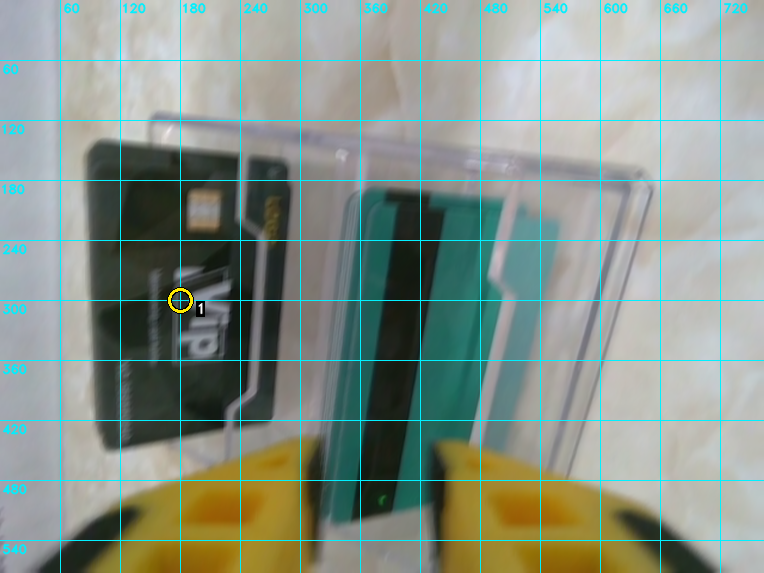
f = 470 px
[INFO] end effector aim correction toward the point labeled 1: left 5.8 centimeters / up 0.9 centimeters
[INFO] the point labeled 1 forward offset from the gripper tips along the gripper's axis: 5.3 centimeters
